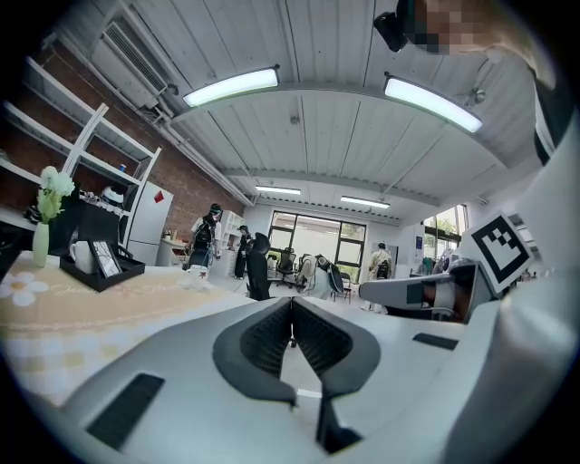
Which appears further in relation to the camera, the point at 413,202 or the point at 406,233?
the point at 406,233

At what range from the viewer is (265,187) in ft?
10.75

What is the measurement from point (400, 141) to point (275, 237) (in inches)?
159.20

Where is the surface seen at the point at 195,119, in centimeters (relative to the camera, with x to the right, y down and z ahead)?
(-163.5, -195.5, 168.5)

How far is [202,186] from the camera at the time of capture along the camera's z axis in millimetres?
2935

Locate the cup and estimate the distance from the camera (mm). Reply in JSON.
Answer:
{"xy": [196, 271], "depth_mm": 501}

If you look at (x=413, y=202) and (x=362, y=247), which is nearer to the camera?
(x=413, y=202)

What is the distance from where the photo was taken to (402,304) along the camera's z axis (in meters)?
0.10

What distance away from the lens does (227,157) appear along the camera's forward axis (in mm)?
2797

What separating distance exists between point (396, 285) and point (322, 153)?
8.627 feet

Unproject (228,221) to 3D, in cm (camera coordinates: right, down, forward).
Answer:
(-178.2, -29.2, 381.2)

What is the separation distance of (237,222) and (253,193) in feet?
3.80

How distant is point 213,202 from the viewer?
343.3 centimetres

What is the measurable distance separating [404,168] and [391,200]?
53.57 inches

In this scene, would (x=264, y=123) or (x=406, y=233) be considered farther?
(x=406, y=233)

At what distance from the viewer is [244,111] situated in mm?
1592

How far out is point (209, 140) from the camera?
2266mm

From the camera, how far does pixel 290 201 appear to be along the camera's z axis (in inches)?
181.29
